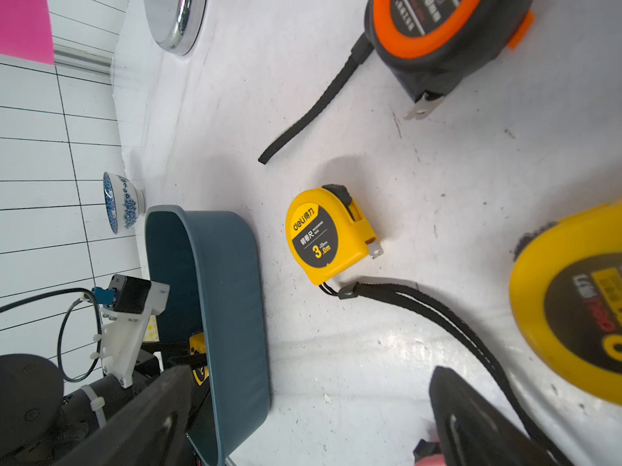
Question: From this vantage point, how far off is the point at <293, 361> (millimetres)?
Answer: That's 243 millimetres.

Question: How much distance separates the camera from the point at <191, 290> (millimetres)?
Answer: Looks like 347 millimetres.

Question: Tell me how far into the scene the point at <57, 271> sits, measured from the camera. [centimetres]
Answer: It's about 58.8 centimetres away.

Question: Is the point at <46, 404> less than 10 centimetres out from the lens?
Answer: no

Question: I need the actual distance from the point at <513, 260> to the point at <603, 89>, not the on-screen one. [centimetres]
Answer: 6.4 centimetres or so.

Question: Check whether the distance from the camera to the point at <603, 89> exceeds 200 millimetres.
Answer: no

